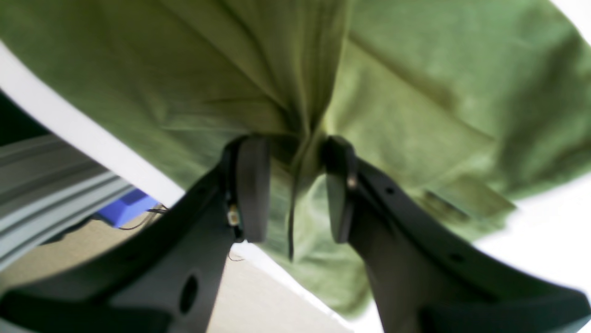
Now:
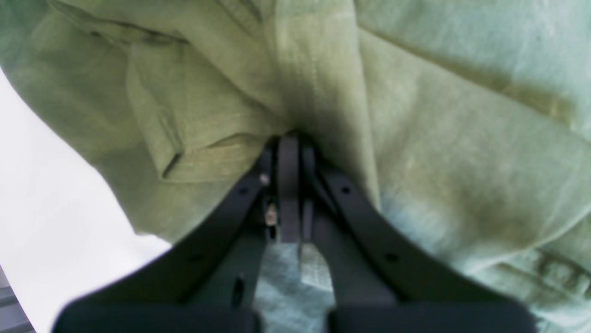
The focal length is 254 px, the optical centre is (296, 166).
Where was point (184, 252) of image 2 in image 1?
on the gripper
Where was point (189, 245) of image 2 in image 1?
on the gripper
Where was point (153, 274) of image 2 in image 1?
on the gripper
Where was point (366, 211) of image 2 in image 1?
on the gripper
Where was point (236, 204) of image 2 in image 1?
on the gripper
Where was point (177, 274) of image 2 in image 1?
on the gripper
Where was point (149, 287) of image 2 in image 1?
on the gripper
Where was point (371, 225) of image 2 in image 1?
on the gripper
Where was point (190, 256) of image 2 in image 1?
on the gripper
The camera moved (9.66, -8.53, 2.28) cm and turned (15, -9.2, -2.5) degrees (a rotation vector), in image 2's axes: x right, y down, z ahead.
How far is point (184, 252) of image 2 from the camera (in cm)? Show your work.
In image 1: it moves with the camera, so can't triangulate
Estimated depth ≈ 5.8 cm
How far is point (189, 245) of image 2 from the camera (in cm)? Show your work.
In image 1: it moves with the camera, so can't triangulate
Estimated depth ≈ 6.0 cm
